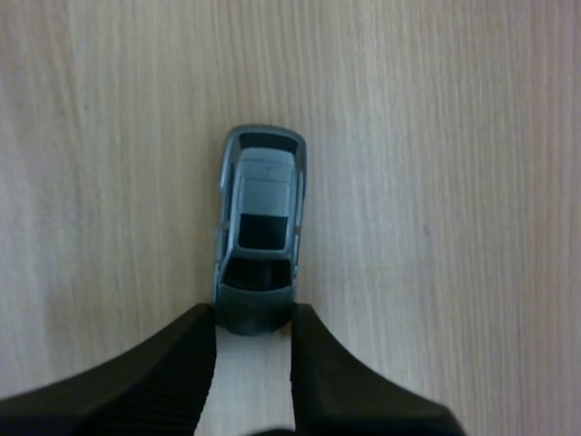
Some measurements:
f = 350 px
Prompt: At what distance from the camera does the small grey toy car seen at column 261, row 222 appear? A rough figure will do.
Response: Roughly 105 mm

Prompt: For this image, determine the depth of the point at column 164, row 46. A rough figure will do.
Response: Roughly 114 mm

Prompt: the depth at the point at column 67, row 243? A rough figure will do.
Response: Roughly 113 mm

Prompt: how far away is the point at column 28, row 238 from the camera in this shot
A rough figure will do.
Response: Roughly 111 mm

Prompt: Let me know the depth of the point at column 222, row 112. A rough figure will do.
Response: Roughly 120 mm

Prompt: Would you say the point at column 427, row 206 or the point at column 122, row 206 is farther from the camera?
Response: The point at column 427, row 206

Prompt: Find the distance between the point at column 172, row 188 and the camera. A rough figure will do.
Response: Roughly 119 mm

